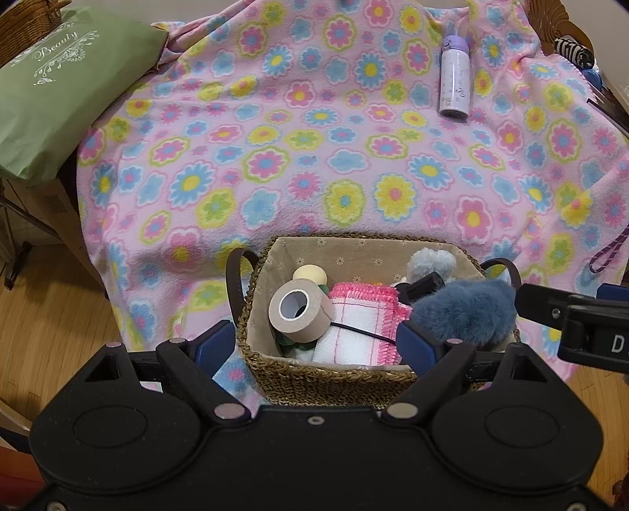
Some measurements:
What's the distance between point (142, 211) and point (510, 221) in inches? around 19.8 inches
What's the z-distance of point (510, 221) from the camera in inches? around 13.1 inches
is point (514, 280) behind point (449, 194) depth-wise no
